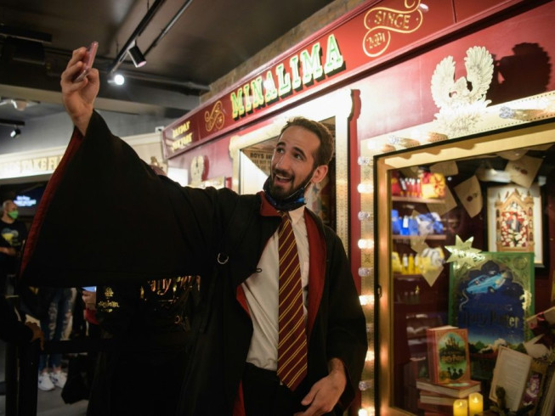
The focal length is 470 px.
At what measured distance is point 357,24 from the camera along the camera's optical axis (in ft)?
11.3

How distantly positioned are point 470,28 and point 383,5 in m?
0.74

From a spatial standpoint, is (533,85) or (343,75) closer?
(533,85)

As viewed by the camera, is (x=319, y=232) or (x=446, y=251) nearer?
(x=319, y=232)

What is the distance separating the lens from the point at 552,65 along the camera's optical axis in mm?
2285

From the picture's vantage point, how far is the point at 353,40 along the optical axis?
3.51 m

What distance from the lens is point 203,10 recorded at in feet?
17.6

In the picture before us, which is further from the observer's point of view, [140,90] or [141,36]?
[140,90]

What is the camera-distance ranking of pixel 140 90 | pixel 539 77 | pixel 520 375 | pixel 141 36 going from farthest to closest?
pixel 140 90 → pixel 141 36 → pixel 520 375 → pixel 539 77

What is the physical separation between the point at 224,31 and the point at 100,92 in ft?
8.60

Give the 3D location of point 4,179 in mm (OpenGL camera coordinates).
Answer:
(-6809, 710, -11699)

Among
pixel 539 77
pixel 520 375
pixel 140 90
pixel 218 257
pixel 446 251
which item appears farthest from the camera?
pixel 140 90

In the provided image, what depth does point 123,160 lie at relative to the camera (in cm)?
141

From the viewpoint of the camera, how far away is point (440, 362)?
3.19 metres

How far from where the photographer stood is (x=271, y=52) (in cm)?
610

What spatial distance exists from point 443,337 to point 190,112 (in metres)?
4.85

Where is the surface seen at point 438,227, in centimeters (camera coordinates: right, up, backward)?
(124, -15, -356)

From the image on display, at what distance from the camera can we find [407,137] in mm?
3039

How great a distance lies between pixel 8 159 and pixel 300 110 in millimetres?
9782

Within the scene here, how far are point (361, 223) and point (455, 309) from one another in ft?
3.09

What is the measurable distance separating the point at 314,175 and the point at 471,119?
1.20m

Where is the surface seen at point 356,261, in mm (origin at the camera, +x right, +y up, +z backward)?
(589, -402, -3462)

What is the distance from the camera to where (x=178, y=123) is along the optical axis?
23.9 feet
